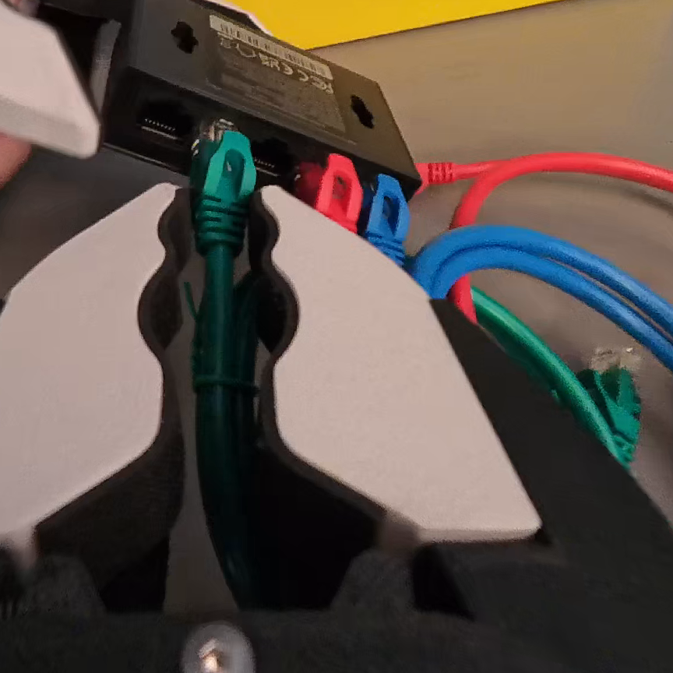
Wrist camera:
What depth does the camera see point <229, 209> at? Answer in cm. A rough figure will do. 13 centimeters.
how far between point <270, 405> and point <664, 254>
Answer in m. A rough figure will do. 0.21 meters.
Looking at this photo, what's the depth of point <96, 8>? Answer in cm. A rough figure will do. 17 centimeters.
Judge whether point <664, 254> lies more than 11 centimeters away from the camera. Yes.
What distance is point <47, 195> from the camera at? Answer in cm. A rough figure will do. 23 centimeters.
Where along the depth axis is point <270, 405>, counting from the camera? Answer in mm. 80 millimeters.
